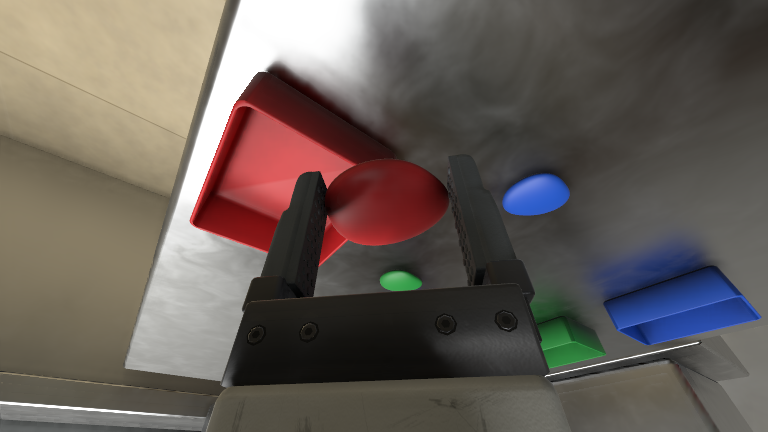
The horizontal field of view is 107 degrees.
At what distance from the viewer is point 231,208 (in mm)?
272

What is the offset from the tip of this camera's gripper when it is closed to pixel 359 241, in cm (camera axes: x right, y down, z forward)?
(-1.3, 3.0, 1.2)

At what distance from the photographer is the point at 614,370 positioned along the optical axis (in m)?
1.092

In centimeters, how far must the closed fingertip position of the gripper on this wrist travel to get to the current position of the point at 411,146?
11.8

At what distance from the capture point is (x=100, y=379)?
38.94 inches

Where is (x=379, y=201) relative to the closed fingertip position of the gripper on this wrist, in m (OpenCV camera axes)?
(-0.002, 0.011, -0.009)

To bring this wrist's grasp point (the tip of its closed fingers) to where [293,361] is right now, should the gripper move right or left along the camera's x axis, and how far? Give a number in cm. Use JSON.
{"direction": "left", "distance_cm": 2.0}

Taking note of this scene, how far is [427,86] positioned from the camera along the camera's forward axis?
201 mm

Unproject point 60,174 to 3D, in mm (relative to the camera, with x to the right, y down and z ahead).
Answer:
(-1392, -179, 1236)

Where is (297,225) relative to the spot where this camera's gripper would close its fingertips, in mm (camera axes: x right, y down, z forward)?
(-32, 21, -25)

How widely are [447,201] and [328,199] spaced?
0.174ft

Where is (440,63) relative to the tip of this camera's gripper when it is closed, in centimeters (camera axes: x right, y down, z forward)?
(3.7, -8.3, 6.0)

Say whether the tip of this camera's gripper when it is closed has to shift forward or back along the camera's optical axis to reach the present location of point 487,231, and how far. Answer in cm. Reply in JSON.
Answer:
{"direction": "back", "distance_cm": 3.9}

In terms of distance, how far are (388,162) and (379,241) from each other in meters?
0.044

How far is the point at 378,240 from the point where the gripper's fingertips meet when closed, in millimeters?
32

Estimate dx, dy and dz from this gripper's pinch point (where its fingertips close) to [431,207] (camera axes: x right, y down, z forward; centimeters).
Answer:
(2.1, 1.4, -0.2)

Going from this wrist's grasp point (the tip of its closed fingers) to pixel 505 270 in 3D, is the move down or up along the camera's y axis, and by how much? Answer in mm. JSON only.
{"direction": "down", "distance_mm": 32}

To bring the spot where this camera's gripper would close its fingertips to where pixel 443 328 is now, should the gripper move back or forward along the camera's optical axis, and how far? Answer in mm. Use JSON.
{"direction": "back", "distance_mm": 66}

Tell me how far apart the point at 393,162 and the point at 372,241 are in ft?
0.146

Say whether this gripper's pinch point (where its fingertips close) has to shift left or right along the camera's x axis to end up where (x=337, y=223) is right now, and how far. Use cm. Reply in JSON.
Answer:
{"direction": "left", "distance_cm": 2.2}
